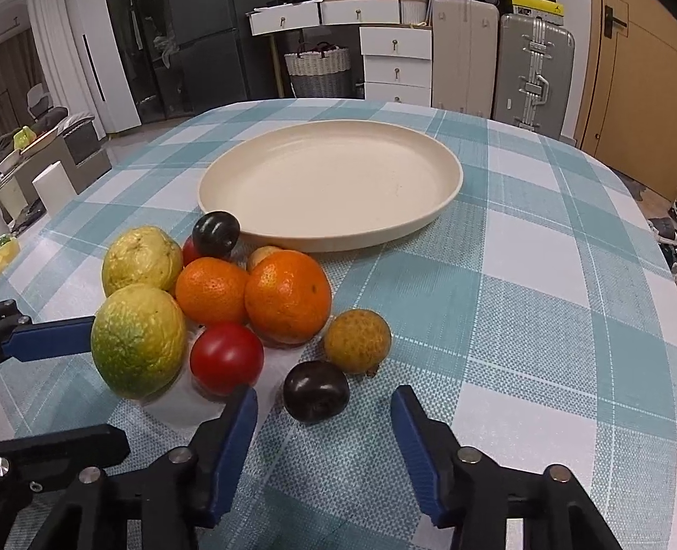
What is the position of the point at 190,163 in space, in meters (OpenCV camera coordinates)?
(-0.178, -0.142, 0.348)

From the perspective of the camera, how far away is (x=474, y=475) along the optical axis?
6.3 centimetres

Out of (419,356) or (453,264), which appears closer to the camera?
(419,356)

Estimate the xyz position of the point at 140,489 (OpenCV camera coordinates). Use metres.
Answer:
(-0.051, 0.054, 0.057)

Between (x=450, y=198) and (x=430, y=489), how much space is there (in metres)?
0.168

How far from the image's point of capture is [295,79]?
168.2 centimetres

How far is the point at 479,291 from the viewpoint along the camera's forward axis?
0.175 meters

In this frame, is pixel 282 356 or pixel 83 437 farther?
pixel 282 356

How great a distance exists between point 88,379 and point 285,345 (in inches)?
5.02

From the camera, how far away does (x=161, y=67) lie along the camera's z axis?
1939mm

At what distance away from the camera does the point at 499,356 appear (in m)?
0.144

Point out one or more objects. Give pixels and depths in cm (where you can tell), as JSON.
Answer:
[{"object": "glossy tomato", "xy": [227, 357], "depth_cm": 12.4}, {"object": "woven checked tablecloth", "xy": [518, 321], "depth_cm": 15.8}, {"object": "shiny dark plum", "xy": [316, 391], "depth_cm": 11.6}, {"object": "matt cream plate", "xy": [439, 200]}]

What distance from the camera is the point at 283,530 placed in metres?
0.093

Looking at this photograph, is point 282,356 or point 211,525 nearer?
point 211,525

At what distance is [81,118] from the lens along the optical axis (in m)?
1.184

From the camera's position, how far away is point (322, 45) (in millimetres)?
1657

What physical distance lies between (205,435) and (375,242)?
135 mm

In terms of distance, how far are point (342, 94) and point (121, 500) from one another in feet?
6.721
